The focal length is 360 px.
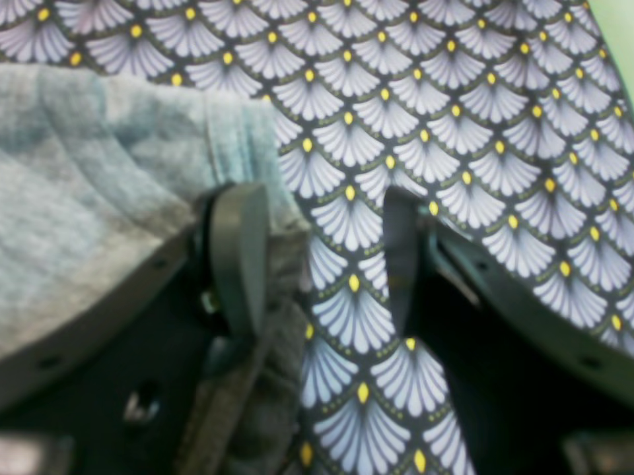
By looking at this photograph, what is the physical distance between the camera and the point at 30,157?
0.115 metres

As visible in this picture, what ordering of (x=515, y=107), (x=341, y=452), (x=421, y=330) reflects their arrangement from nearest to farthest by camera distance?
(x=421, y=330) < (x=341, y=452) < (x=515, y=107)

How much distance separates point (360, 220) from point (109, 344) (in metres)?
0.109

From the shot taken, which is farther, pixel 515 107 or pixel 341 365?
pixel 515 107

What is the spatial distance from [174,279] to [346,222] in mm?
87

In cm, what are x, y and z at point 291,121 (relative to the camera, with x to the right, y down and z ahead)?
(-1.1, -5.3, 16.6)

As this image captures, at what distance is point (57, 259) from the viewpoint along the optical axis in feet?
0.332

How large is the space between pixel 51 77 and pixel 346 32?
0.137 metres

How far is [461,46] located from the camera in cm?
19.9

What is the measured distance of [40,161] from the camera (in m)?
0.114

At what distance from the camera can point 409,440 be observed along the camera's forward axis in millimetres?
124

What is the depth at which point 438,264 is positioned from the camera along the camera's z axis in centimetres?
8.3

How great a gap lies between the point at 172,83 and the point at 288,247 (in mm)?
90

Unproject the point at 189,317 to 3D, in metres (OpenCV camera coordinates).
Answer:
(-0.030, 0.019, 0.086)

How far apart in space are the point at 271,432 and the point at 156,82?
14.5 centimetres

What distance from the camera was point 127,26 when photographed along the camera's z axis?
0.162m

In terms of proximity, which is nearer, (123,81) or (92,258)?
(92,258)

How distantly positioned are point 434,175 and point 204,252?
119 mm

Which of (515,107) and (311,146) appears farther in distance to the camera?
(515,107)

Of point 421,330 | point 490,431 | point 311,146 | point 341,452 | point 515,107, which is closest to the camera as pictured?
point 490,431

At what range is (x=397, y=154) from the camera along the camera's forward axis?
0.554 ft

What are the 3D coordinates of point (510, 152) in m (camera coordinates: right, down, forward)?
(0.097, -0.042, 0.178)

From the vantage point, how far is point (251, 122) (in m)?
0.117
